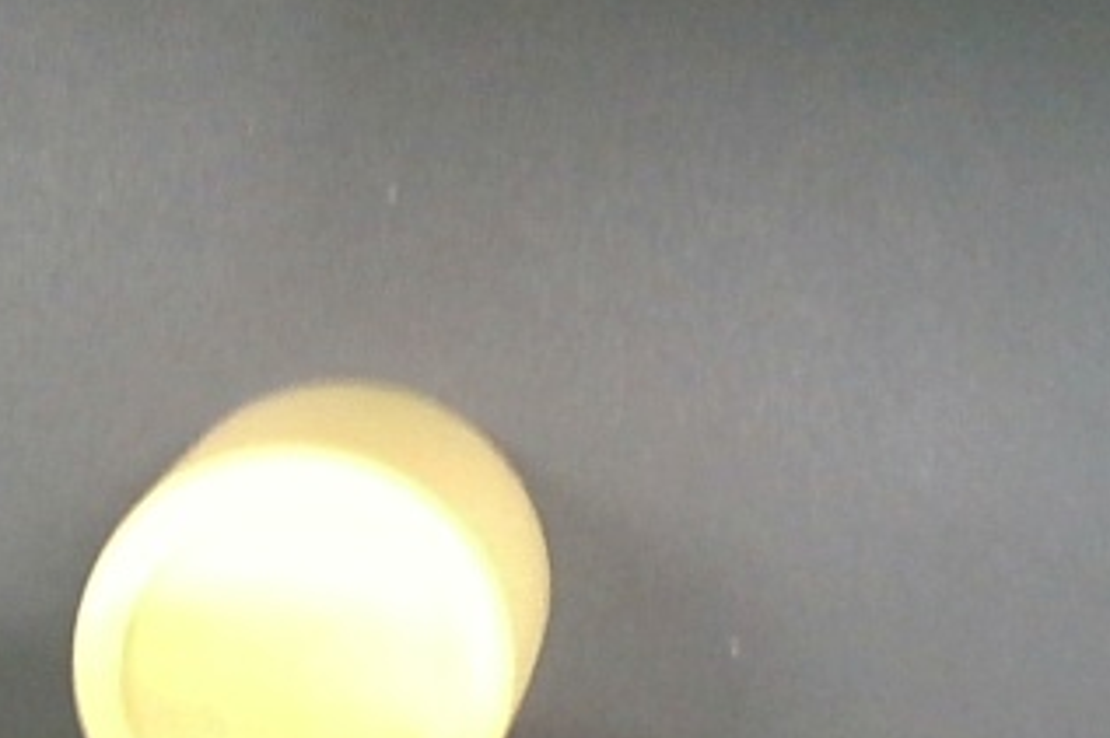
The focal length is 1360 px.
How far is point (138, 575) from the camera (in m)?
0.170
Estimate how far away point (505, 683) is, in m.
0.174
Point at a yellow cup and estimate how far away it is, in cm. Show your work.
Position in the image: (313, 617)
Endpoints: (115, 533), (507, 729)
Size in the image = √((507 − 115)² + (729 − 533)²) = 438 px
Actual size ≈ 5.6 cm
Depth = focal length × actual size / size in the image = 1360 × 5.6 / 438 = 17.4 cm
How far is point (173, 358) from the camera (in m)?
0.254
